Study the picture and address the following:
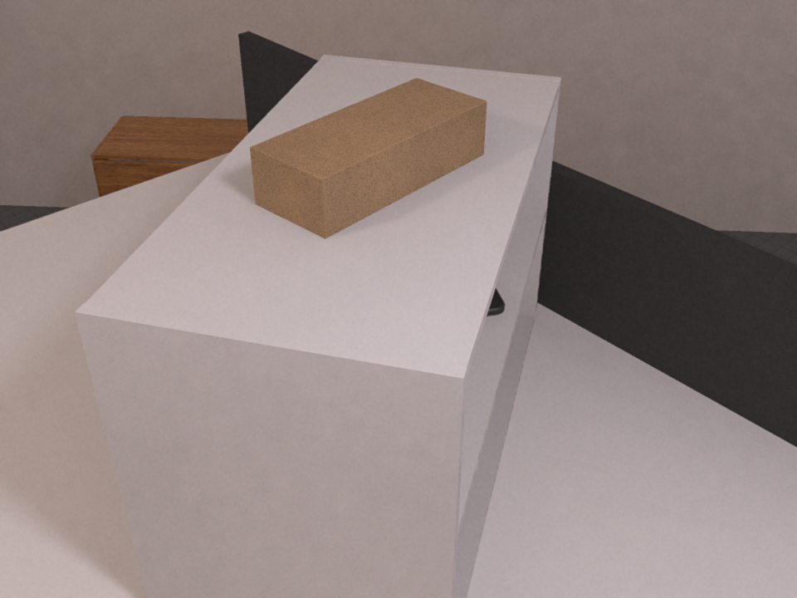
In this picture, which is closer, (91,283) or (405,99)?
(405,99)

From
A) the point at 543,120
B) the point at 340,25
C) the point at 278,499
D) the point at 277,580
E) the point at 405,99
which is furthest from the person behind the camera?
the point at 340,25

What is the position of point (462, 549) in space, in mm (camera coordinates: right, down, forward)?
(56, 217, 781)

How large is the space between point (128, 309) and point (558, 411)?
0.512 meters

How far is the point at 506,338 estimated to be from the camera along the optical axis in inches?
31.13

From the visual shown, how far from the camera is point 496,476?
863 mm

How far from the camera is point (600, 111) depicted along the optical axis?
8.444 feet

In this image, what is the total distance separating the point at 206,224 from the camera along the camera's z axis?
666 mm

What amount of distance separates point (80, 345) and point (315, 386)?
0.573 m

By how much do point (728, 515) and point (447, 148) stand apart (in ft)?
1.402

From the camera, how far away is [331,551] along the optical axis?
641mm

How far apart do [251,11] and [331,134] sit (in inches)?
76.78

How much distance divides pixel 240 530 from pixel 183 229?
223 millimetres

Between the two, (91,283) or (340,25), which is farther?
(340,25)

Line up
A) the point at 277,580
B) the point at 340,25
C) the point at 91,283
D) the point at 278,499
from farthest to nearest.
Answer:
the point at 340,25 > the point at 91,283 > the point at 277,580 > the point at 278,499

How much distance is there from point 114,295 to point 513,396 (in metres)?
0.482

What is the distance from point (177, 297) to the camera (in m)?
0.588

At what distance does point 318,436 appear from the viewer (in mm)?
578

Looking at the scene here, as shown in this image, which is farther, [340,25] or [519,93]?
[340,25]

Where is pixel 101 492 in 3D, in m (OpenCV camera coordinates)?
(-0.279, 0.183, 0.848)

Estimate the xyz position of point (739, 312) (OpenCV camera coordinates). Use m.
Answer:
(0.336, 0.014, 0.889)

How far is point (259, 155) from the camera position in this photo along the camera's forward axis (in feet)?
2.161

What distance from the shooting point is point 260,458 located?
605 mm
